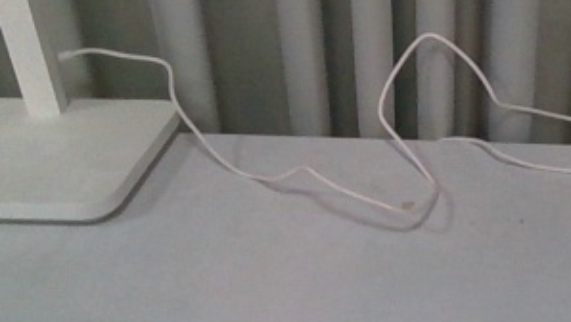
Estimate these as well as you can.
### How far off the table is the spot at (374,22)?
0.085 meters

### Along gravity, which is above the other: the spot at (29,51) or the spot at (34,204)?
The spot at (29,51)

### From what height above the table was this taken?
0.270 meters

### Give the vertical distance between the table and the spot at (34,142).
0.019 meters

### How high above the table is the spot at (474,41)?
0.066 meters

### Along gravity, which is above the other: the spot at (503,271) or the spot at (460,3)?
The spot at (460,3)

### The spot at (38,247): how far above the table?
0.000 meters

